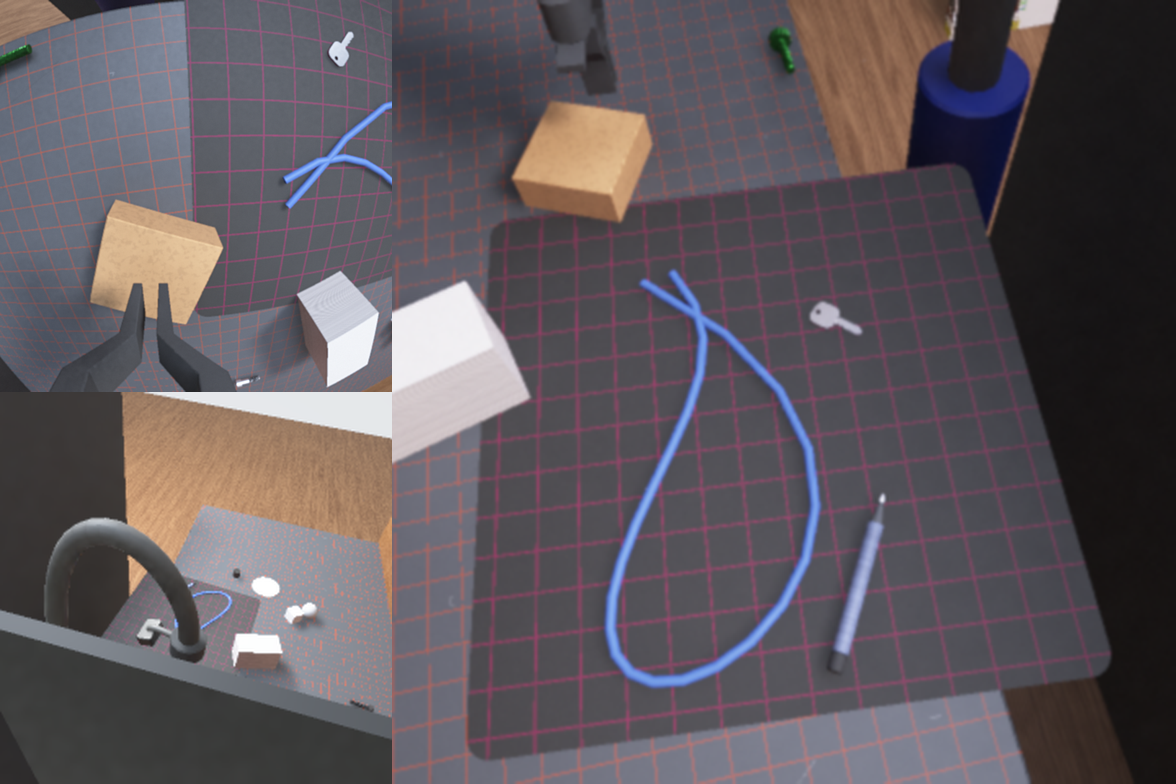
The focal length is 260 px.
<question>Tell me if the key at column 340, row 51 is farther away than the spot at column 275, row 280.</question>
<answer>no</answer>
<question>How far from the camera would you say the spot at column 61, row 278 is?</question>
<answer>Estimated at 205 millimeters.</answer>
<question>Distance of the box at column 153, row 259 from the lens?</question>
<answer>Looks like 170 millimeters.</answer>
<question>In three-dimensional space, how far apart are the spot at column 212, row 54 and the block at column 337, row 327?</question>
<answer>About 245 millimeters.</answer>
<question>Depth to the block at column 337, row 327, please.</question>
<answer>The block at column 337, row 327 sits about 185 millimeters away.</answer>
